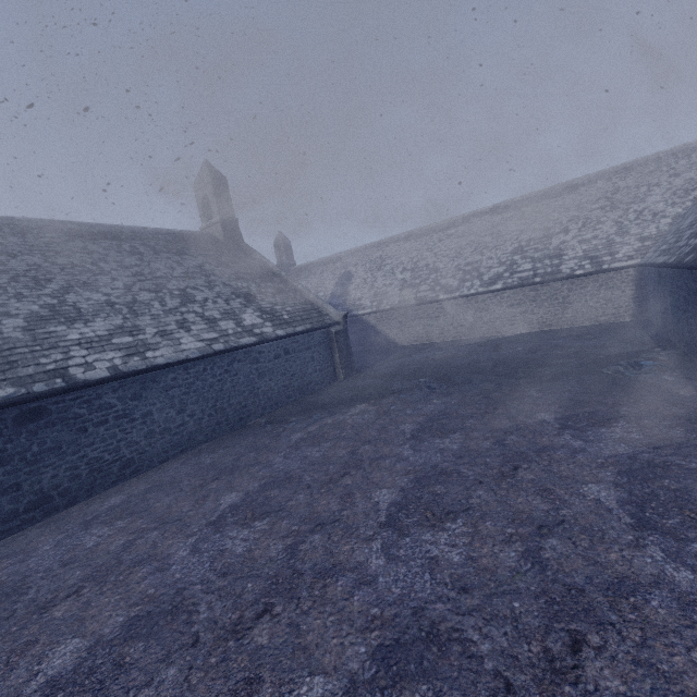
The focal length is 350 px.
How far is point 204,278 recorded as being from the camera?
15391 millimetres

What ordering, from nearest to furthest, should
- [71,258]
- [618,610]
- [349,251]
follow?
[618,610], [71,258], [349,251]

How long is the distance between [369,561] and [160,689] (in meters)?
2.57

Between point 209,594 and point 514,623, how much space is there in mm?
3797

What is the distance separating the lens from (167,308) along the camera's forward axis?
41.2 feet

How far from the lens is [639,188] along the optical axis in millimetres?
20328

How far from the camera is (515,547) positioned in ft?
14.8

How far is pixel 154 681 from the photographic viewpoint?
364 cm

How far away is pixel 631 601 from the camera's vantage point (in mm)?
3504

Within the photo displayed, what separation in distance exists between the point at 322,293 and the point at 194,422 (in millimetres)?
22216

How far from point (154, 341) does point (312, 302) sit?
8.68m

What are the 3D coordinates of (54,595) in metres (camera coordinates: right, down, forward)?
(-4.48, 3.77, 5.32)

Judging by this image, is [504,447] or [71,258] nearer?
[504,447]

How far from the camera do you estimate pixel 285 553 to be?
17.2 ft

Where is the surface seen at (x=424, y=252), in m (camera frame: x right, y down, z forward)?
(6.05, -7.70, 27.84)

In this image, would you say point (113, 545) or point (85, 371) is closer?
point (113, 545)

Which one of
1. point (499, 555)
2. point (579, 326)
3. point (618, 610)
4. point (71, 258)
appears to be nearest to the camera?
point (618, 610)

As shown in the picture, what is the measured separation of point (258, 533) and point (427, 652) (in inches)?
134

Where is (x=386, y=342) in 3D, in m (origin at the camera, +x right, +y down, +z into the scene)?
(2.88, -0.46, 26.70)

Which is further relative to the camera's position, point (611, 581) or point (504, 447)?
point (504, 447)

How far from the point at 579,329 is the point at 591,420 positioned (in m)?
13.3

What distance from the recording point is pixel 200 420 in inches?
448

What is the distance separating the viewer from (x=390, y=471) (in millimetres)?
7160
